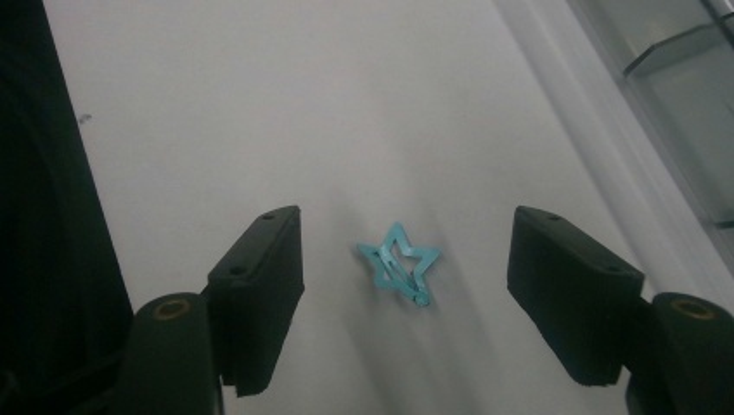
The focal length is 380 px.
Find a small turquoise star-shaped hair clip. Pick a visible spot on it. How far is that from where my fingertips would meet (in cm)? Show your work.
Where the fingertips would meet: pixel (396, 229), depth ≈ 11.2 cm
Small turquoise star-shaped hair clip: pixel (399, 274), depth ≈ 13.0 cm
Forward = object depth - fingertip depth = 13.0 - 11.2 = 1.8 cm
Right of the fingertips ≈ 0.2 cm
Down from the fingertips ≈ 1.7 cm
Straight-line distance = √(forward² + right² + down²) = √(1.8² + 0.2² + 1.7²) = 2.5 cm
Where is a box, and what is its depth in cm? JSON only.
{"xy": [684, 52], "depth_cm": 14.2}
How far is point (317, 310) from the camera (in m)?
0.129
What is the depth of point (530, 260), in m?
0.088
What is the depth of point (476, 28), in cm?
14.9
